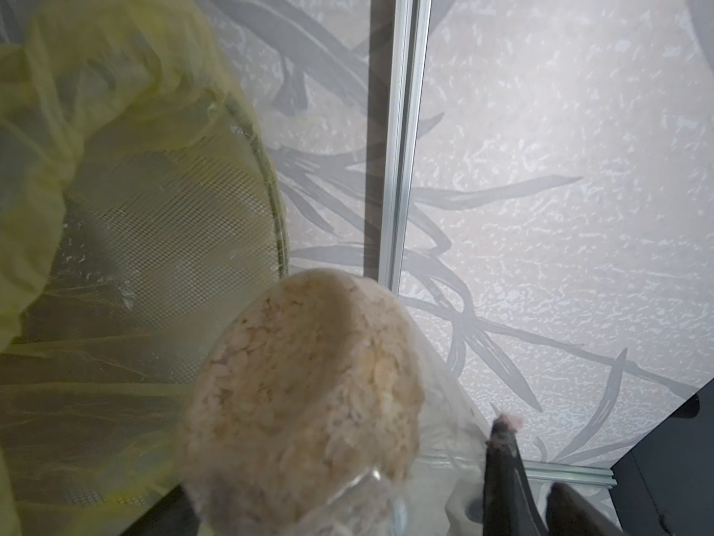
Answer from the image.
Lateral offset direction of the yellow bag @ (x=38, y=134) relative to the TCP: left or right?
left
Point the gripper at the yellow bag: going by the camera picture, up or down?
up
what is distance of the yellow bag to the camera
Answer in centimeters.
about 8.4 centimetres
